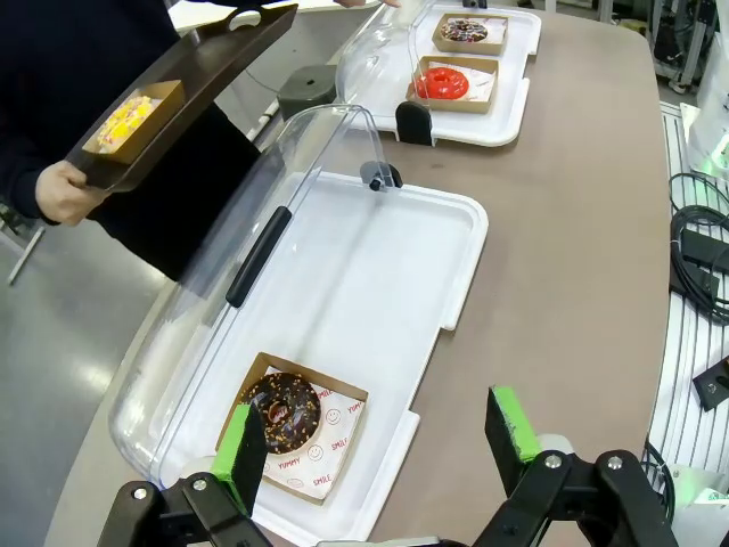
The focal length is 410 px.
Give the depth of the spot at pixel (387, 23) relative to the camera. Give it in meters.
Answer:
I'd estimate 0.507 m.
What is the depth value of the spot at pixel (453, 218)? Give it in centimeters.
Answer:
Roughly 52.4 cm.
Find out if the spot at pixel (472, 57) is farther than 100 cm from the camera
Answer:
no
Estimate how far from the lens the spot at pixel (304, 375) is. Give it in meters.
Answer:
That's 0.456 m.
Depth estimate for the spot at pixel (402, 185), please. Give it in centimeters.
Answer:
The spot at pixel (402, 185) sits about 54.5 cm away.
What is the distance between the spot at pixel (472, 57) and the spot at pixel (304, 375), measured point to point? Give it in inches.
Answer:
The distance is about 25.3 in.
